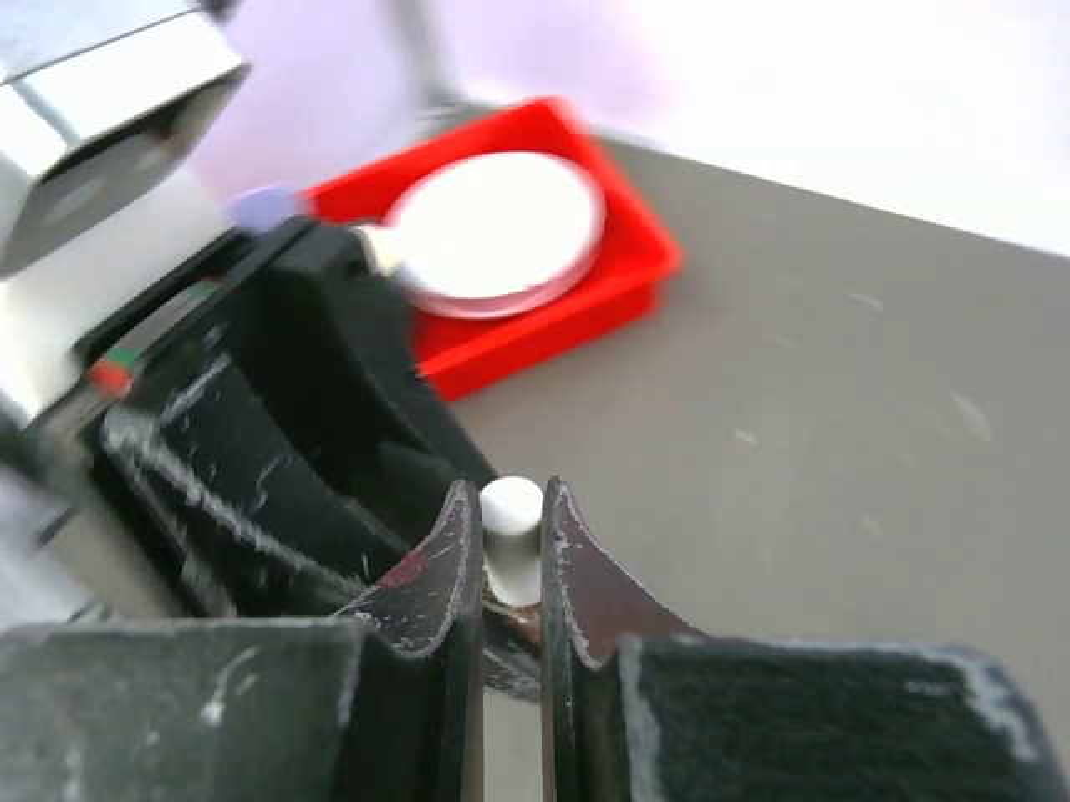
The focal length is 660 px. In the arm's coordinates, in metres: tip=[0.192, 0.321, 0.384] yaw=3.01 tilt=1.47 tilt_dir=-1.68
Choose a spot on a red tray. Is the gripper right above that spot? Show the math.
Red tray: pixel (465, 355)
Going straight down, the gripper lands at: (618, 731)
Gap right in the image ≈ -0.102 m
Gap up in the image ≈ 0.276 m
Image right, in the arm's axes = (cos(yaw), sin(yaw)) = (cos(3.01), sin(3.01)) = (-0.991, 0.131)
Image up, in the arm's axes = (-sin(yaw), cos(yaw)) = (-0.131, -0.991)
Move = gap right × image right + gap up × image up = -0.102 × (-0.991, 0.131) + 0.276 × (-0.131, -0.991) = (0.065, -0.287) m
Goal = tip + move = (0.192, 0.321) + (0.065, -0.287) = (0.257, 0.034) m
Length of the move = √(0.065² + (-0.287)²) = 0.294 m
Lined up (within 0.02 m)? 0.294 ≥ 0.02, so no
